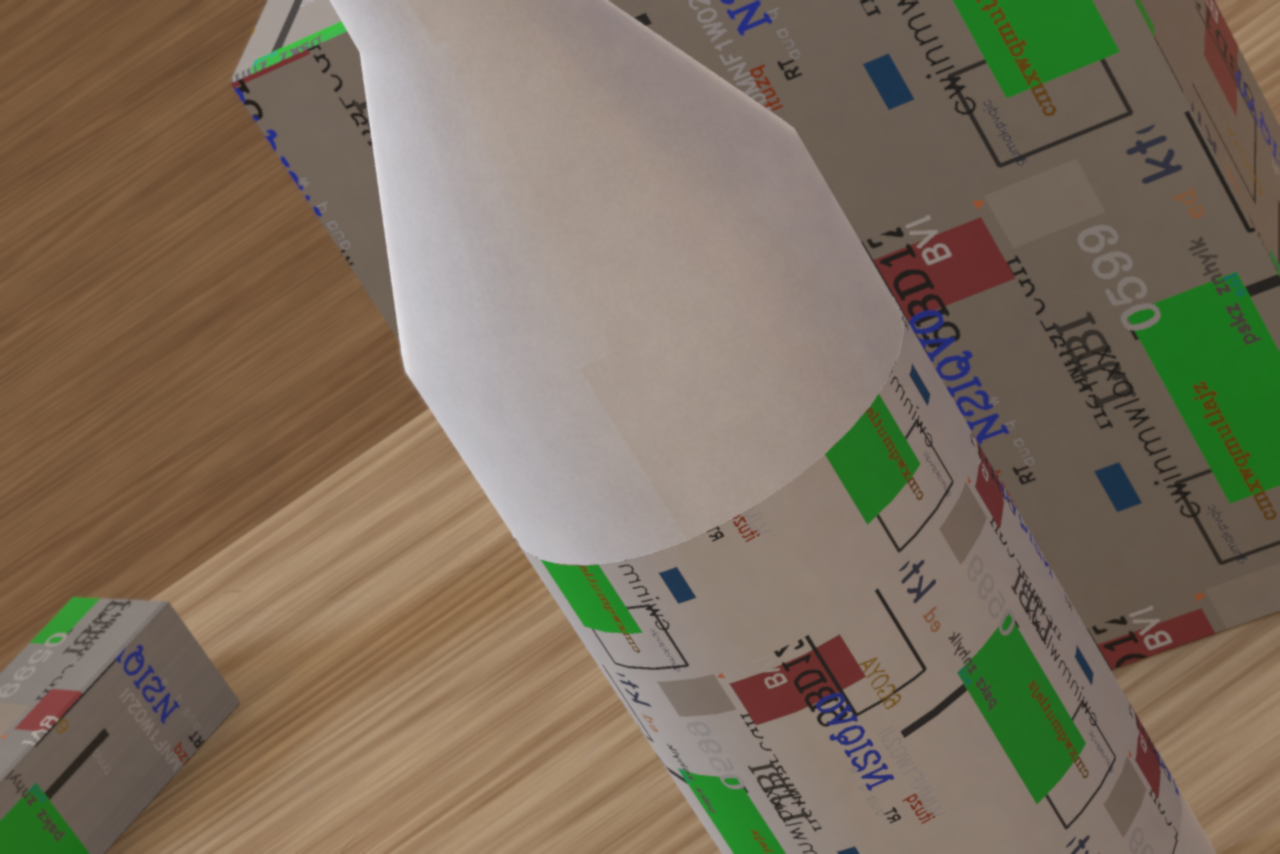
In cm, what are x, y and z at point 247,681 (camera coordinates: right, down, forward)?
(-10.2, 6.6, 101.9)

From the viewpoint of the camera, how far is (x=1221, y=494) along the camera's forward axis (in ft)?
2.601

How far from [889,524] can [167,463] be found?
2201 mm

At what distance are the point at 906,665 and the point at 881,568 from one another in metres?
0.018

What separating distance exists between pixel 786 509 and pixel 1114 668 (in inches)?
8.12

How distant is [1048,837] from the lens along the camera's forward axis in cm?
66.9

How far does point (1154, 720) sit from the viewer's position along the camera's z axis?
0.799m

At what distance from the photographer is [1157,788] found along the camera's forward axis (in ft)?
2.269

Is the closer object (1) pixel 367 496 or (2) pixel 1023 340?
(2) pixel 1023 340

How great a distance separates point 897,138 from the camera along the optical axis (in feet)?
2.485

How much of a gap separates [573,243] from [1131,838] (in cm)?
15.4

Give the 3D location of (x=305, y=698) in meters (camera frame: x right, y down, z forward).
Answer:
(-0.085, 0.069, 0.995)

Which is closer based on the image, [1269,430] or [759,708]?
[759,708]

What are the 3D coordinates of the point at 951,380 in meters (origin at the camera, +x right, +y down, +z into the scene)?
(0.062, -0.009, 0.786)

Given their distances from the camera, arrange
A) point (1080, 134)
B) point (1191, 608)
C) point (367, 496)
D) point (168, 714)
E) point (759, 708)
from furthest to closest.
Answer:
point (367, 496), point (168, 714), point (1191, 608), point (1080, 134), point (759, 708)

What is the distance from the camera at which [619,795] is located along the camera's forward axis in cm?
88.1

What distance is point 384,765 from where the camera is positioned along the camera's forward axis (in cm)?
94.6

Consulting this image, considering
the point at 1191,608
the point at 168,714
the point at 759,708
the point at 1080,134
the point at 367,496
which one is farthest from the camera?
the point at 367,496

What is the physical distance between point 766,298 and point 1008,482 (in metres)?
0.186

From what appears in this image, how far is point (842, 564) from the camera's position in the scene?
25.15 inches

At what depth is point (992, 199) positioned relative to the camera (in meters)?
0.762

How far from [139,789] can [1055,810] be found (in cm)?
37.6

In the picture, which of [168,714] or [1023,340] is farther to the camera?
[168,714]
